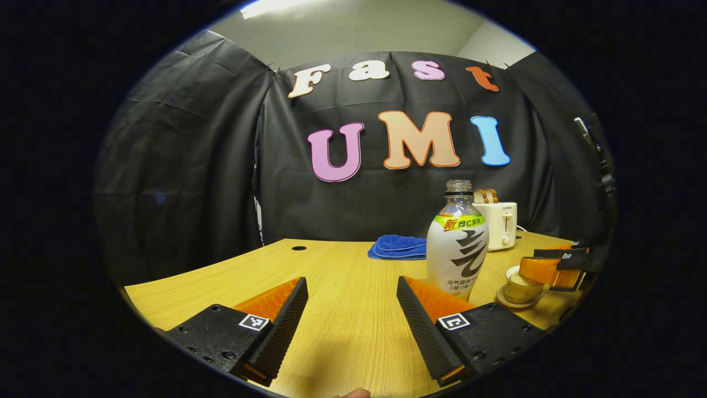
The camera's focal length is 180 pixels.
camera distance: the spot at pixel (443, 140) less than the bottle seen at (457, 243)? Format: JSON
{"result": false}
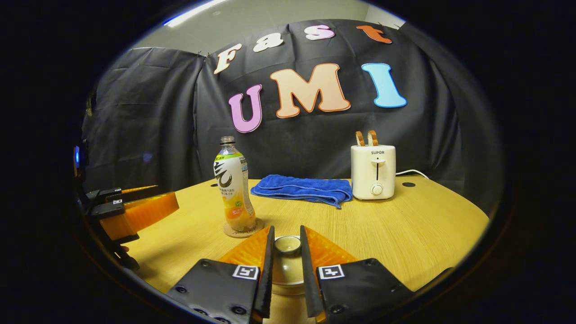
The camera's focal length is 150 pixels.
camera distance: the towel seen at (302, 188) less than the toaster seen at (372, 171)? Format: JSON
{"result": false}
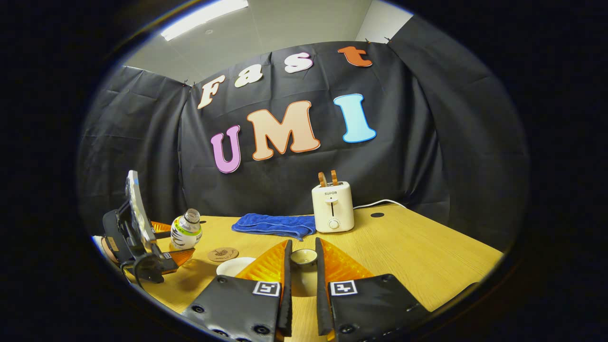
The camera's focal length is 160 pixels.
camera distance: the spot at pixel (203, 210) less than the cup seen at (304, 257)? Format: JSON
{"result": false}
